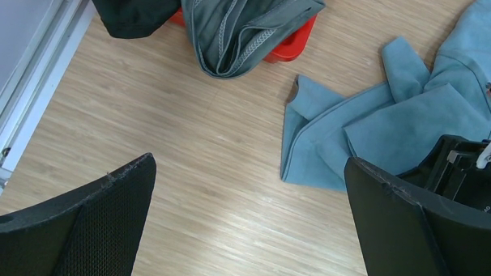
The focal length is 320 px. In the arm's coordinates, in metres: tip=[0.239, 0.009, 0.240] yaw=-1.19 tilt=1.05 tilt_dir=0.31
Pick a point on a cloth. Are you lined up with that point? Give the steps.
Cloth: pixel (390, 125)
Where the gripper would land if lowered straight down: (231, 172)
Offset right in the image ≈ 0.185 m
Offset up in the image ≈ 0.055 m
Image right, in the arm's axes = (cos(yaw), sin(yaw)) = (cos(-1.19), sin(-1.19)) = (0.372, -0.928)
Image up, in the arm's axes = (-sin(yaw), cos(yaw)) = (0.928, 0.372)
Move = offset right × image right + offset up × image up = 0.185 × (0.372, -0.928) + 0.055 × (0.928, 0.372) = (0.120, -0.151) m
Target = tip + move = (0.239, 0.009) + (0.120, -0.151) = (0.359, -0.142) m
Distance to move = √(0.120² + (-0.151)²) = 0.193 m
Lined up (within 0.02 m)? 0.193 ≥ 0.02, so no
